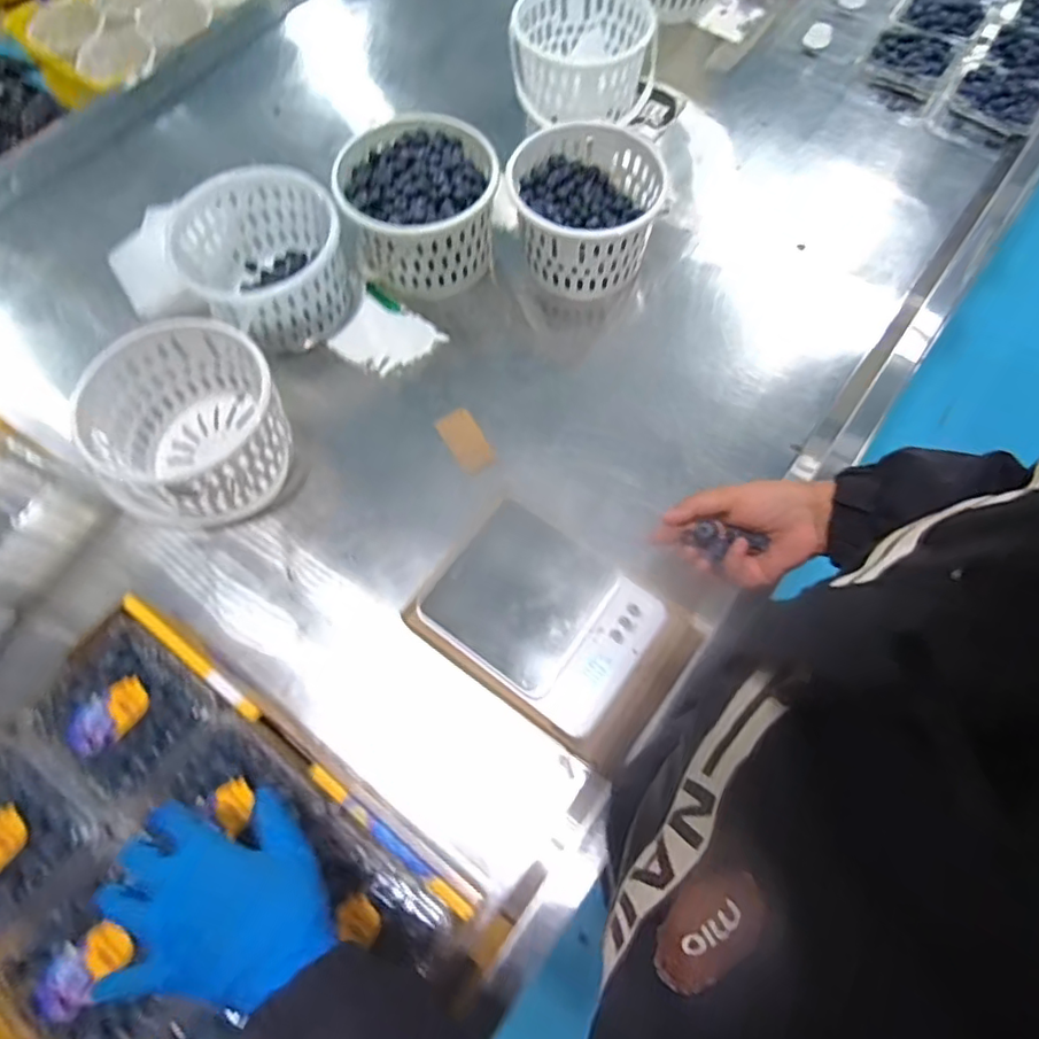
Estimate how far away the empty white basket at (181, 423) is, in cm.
65.3
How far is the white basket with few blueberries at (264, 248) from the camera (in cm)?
74.1
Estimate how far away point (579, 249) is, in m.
0.709
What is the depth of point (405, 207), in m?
0.708
